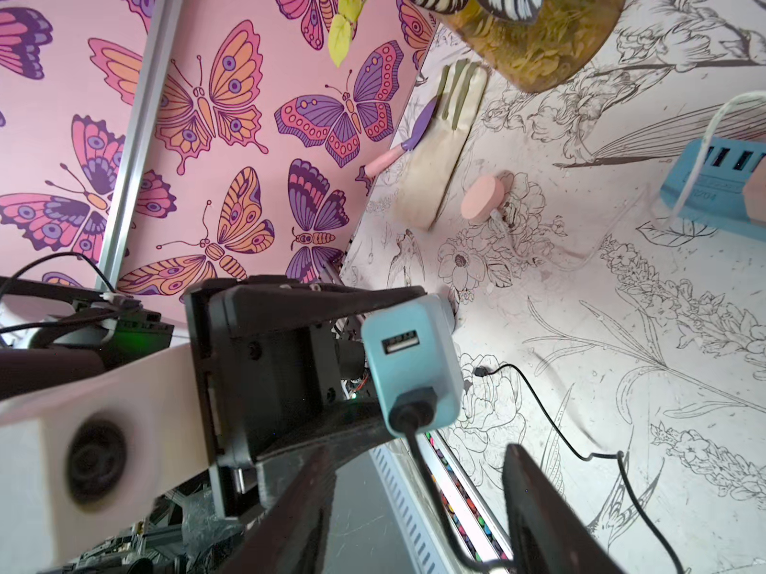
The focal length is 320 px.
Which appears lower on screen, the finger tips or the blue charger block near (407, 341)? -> The finger tips are lower in the shot.
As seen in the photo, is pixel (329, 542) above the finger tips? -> No.
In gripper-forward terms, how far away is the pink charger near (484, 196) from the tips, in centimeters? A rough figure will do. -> The forward offset of the pink charger near (484, 196) from the gripper's fingertips along the gripper's pointing direction is 34 cm.
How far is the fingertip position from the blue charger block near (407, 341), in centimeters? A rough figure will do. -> From the fingertips, the distance to the blue charger block near (407, 341) comes to 3 cm.
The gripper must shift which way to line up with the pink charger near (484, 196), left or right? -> With the gripper as reference, the pink charger near (484, 196) sits to the right.
